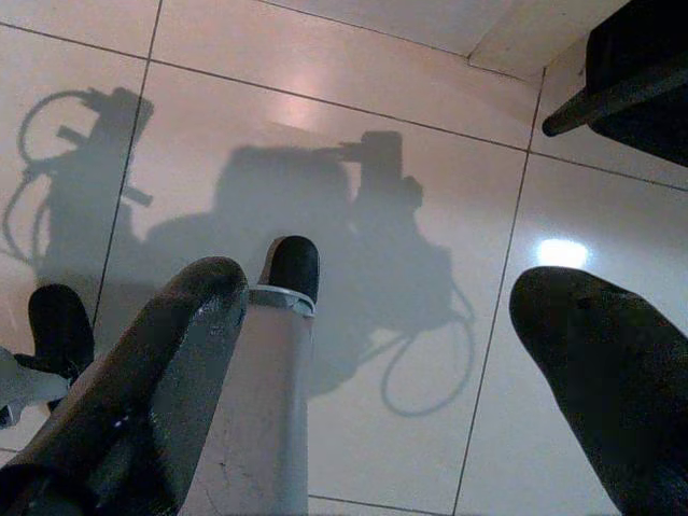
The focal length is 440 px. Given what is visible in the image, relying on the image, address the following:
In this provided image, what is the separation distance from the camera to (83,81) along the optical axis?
581 mm

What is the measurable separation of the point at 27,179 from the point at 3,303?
173mm

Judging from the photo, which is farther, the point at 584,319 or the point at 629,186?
the point at 629,186

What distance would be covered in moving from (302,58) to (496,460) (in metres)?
0.661

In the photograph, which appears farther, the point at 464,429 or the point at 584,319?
the point at 464,429

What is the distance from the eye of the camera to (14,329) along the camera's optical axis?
23.67 inches

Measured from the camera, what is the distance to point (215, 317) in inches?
3.25

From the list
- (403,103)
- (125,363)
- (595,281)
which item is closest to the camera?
(125,363)

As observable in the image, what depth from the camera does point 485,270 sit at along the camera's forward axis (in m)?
0.648

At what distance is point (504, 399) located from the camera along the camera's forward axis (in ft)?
2.180

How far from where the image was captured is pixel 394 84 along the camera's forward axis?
0.615 meters

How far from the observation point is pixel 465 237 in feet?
2.103

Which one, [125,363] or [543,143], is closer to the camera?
[125,363]

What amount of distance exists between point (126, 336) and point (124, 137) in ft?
2.000

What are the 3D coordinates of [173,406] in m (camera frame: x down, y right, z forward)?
(0.022, -0.026, 0.066)

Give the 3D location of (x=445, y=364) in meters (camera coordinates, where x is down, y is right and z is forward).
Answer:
(0.160, 0.152, 0.655)

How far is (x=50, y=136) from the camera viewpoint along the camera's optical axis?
58.2cm

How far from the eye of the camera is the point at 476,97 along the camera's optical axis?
2.056 ft

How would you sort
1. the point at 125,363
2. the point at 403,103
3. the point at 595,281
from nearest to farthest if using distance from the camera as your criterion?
the point at 125,363 → the point at 595,281 → the point at 403,103

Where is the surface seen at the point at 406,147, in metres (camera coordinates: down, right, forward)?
(-0.159, 0.090, 0.622)

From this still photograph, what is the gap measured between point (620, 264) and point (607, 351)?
27.76 inches

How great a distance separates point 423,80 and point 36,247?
0.588 metres

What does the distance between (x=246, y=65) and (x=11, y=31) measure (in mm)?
304
